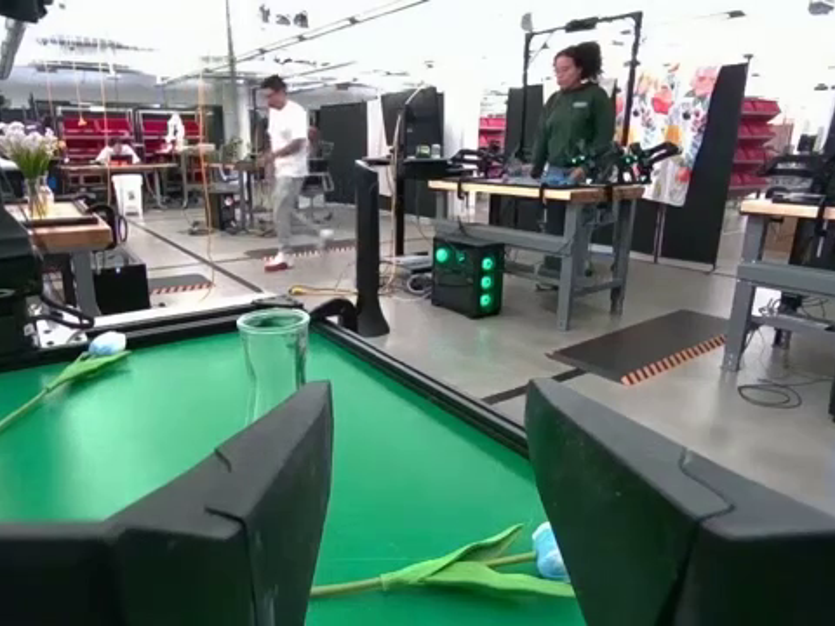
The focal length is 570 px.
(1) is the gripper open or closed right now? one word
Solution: Open
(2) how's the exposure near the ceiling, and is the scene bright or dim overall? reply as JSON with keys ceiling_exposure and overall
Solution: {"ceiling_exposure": "overexposed", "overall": "bright"}
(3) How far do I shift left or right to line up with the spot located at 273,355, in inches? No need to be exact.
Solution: 3 inches to the left, roughly.
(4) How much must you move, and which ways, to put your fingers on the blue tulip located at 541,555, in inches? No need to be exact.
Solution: To get to the blue tulip located at 541,555: 3 inches to the right, 7 inches down and 6 inches forward.
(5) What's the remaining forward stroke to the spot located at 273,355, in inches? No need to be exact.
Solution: Roughly 9 inches.
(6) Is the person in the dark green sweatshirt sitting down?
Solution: No, they're standing behind a workbench.
